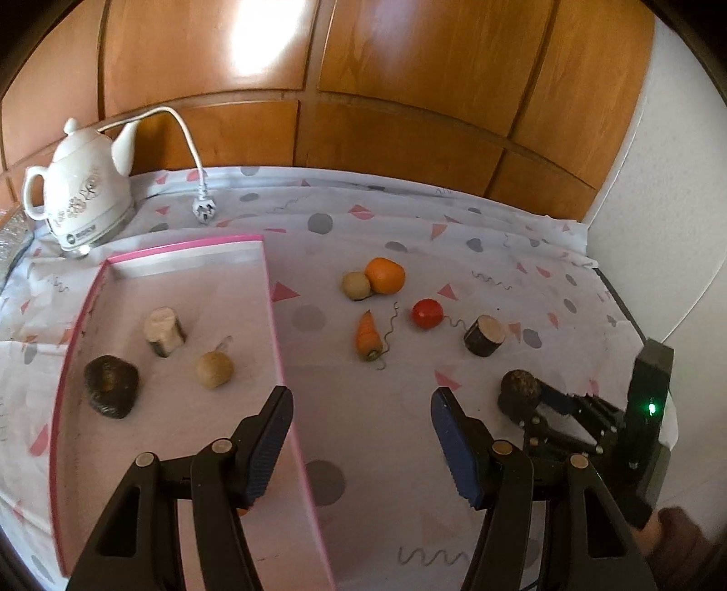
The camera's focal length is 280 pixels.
With the camera at the origin and axes x right, y up, z backward, what are the coordinates of the carrot in inches?
=> (0.3, -1.0, -8.5)
